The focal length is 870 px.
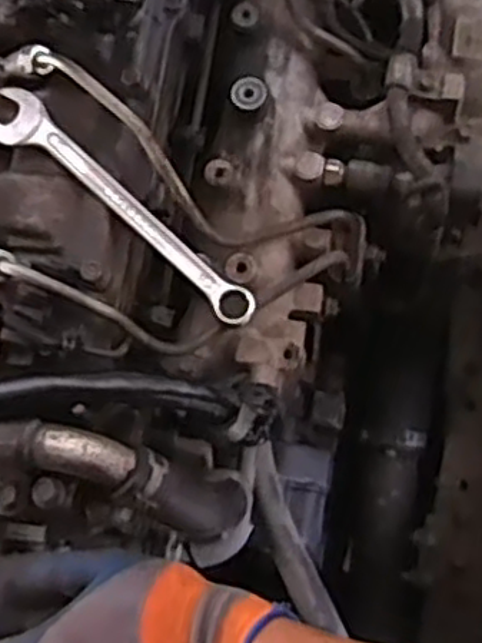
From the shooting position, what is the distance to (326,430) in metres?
0.78

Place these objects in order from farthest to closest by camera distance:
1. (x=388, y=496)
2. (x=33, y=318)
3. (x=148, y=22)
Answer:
(x=388, y=496) → (x=148, y=22) → (x=33, y=318)

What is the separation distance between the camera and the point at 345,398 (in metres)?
0.78

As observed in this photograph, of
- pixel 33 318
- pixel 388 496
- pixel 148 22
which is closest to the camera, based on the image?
pixel 33 318

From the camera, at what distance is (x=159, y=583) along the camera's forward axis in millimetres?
472

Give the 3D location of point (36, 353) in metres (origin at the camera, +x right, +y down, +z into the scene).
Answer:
(-0.112, 0.017, 0.494)

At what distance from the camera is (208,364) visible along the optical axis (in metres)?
0.55

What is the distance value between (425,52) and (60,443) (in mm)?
350

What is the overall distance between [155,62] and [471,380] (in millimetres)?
409

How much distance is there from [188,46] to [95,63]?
7.7 cm

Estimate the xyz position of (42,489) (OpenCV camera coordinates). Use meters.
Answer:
(-0.106, 0.090, 0.479)

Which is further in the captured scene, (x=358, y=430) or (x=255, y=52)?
(x=358, y=430)

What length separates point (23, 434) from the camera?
48.4 cm

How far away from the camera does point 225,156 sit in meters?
0.59

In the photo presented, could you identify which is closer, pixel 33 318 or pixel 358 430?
pixel 33 318

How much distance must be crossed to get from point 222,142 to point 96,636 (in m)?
0.33

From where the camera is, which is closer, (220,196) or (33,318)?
(33,318)

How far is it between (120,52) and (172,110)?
0.163ft

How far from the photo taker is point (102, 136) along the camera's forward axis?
54.7cm

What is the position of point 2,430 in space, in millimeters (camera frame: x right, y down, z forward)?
(-128, 59, 485)

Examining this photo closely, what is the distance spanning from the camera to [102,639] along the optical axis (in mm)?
453

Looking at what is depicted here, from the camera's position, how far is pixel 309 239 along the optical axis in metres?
0.57

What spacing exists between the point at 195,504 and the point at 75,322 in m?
0.13
